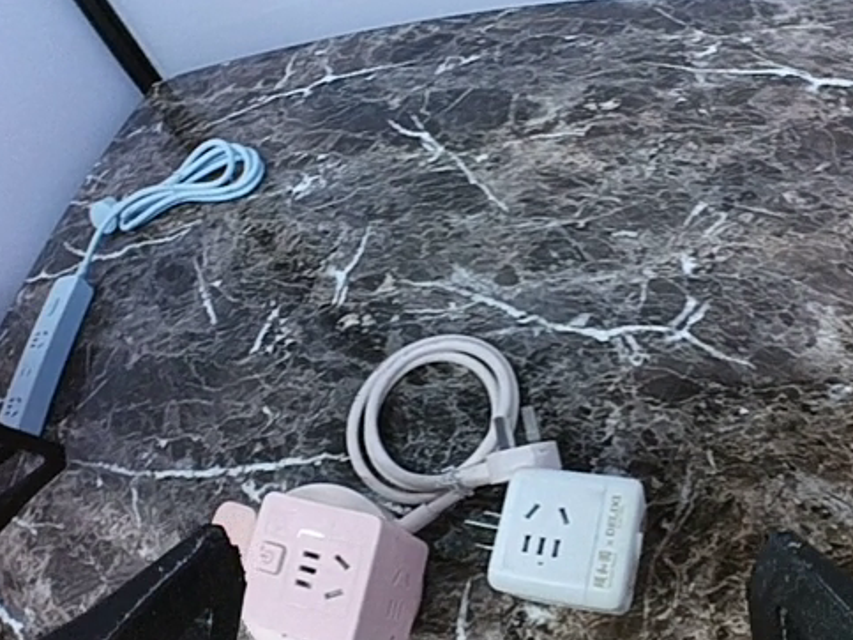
How far ahead, along the approach direction, is the white adapter at (566, 543) from the gripper fingers?
a: 15.5 cm
b: 9.4 cm
b
Using the camera on the wrist, should the hand be nudged up or down to point right at the pink socket at (327, 582)?
a: up
b: down
b
Need the left-right offset of the white adapter at (566, 543) wrt the fingertips.
a: right by 2.8 cm
b: left by 2.8 cm
a
